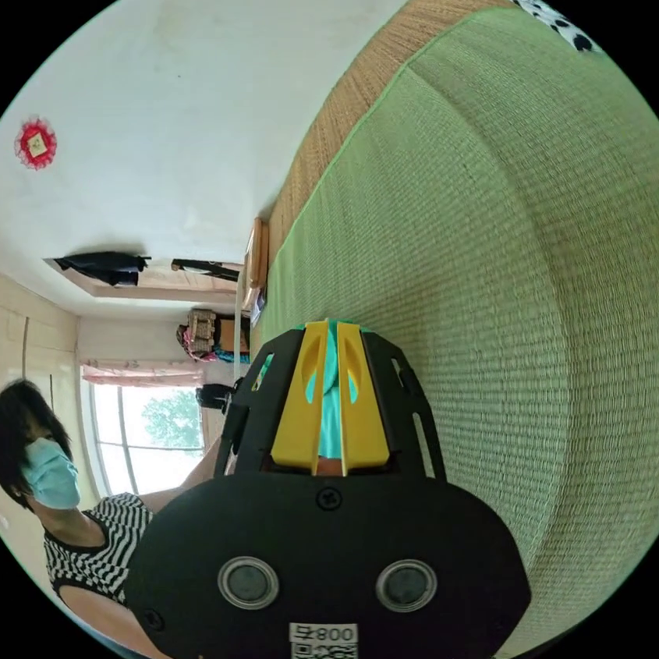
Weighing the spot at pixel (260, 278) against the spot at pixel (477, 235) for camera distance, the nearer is the spot at pixel (477, 235).
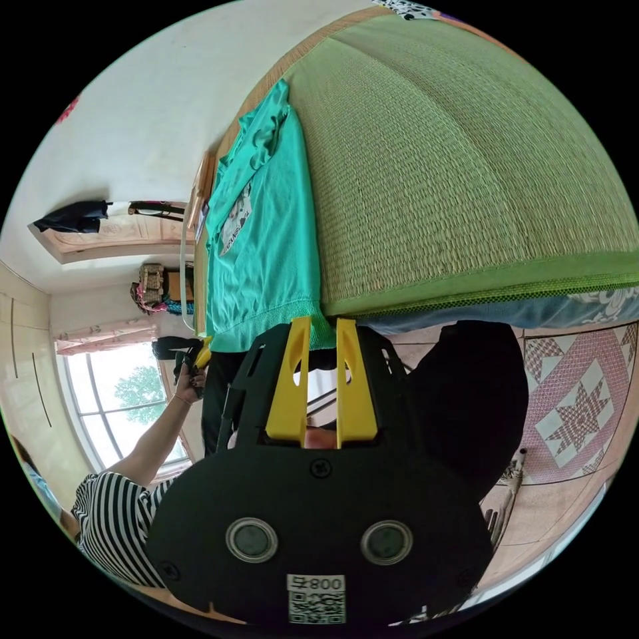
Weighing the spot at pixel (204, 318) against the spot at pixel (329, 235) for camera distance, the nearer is the spot at pixel (329, 235).
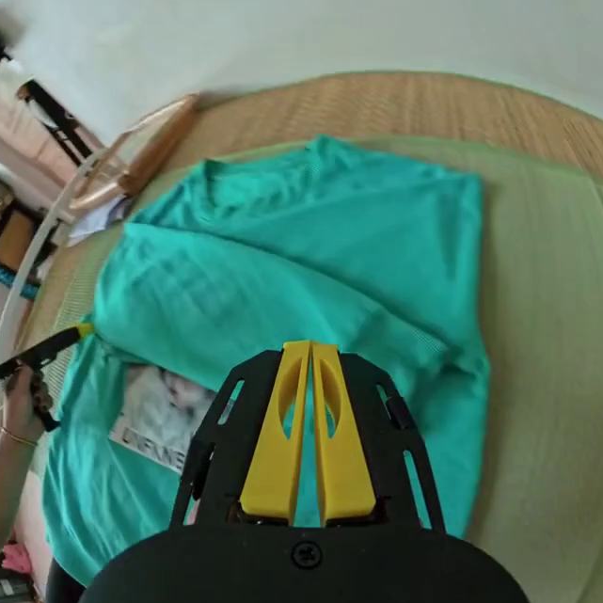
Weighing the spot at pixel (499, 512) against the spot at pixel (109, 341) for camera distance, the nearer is the spot at pixel (499, 512).
